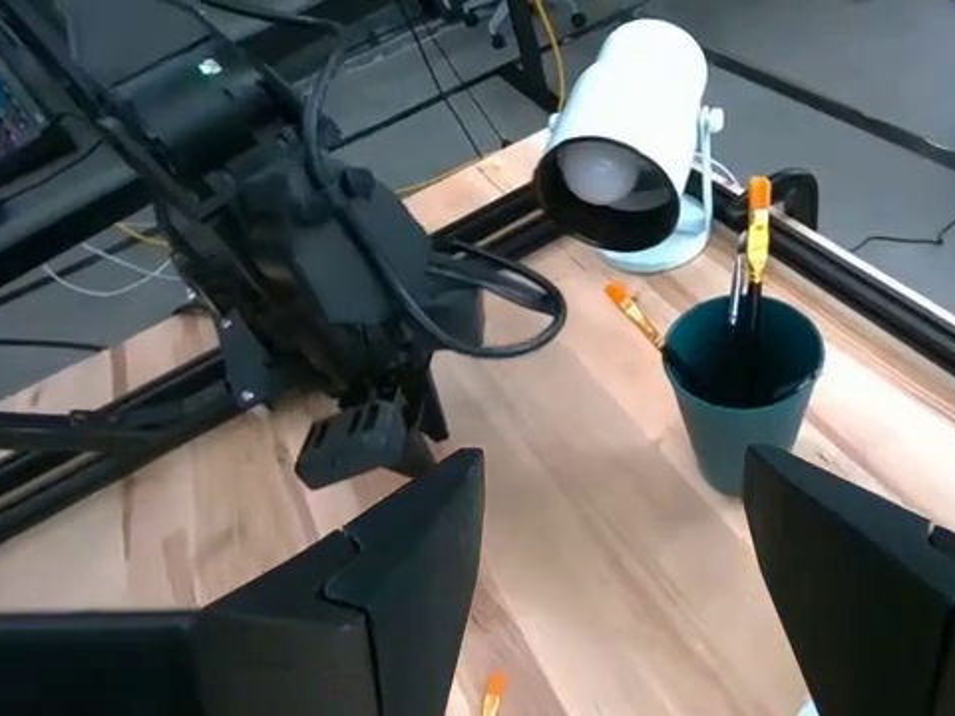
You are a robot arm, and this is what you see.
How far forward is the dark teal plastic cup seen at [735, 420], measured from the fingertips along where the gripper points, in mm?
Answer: That'd be 192 millimetres.
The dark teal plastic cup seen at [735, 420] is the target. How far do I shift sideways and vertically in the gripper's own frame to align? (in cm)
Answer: Shift 7.4 centimetres to the right and 8.6 centimetres down.
